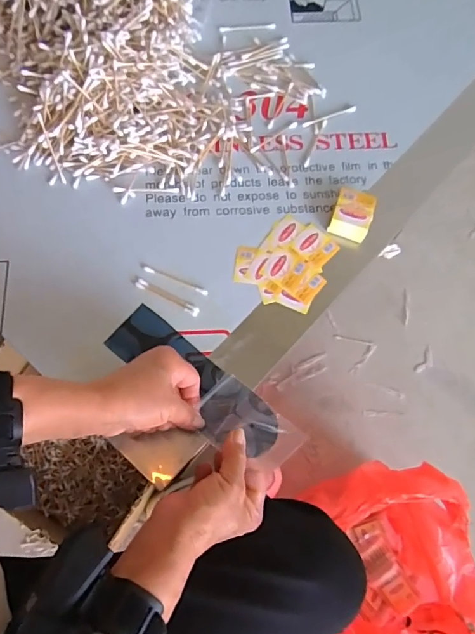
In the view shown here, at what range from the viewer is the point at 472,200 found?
1.082m

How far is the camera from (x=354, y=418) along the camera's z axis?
904 millimetres

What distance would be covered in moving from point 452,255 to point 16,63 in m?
0.929

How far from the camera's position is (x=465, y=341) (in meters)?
1.010

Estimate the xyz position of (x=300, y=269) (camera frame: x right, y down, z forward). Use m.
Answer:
(0.067, -0.050, 0.490)

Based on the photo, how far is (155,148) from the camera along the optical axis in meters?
0.507

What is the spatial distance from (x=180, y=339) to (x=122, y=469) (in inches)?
17.36

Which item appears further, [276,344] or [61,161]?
[61,161]

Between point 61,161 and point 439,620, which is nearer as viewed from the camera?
point 61,161

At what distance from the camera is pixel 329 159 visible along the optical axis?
1.797ft

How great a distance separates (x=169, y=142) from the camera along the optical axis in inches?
20.12

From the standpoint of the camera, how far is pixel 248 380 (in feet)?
1.441

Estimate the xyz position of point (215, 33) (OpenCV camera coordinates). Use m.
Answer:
(-0.031, -0.368, 0.610)

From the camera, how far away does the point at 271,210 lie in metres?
0.517

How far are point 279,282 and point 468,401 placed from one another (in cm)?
64.2

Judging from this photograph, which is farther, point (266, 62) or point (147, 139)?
point (266, 62)

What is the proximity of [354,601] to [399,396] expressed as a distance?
60.4cm

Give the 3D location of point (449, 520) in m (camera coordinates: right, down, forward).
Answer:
(0.310, 0.300, 0.648)

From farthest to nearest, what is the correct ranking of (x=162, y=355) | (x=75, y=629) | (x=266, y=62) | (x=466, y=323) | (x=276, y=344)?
(x=466, y=323)
(x=266, y=62)
(x=276, y=344)
(x=162, y=355)
(x=75, y=629)

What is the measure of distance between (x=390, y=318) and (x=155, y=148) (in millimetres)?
681

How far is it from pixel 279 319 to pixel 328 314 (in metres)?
0.525

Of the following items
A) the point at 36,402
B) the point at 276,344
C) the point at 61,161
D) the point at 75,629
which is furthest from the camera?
the point at 61,161

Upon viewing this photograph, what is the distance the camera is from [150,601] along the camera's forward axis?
280 millimetres
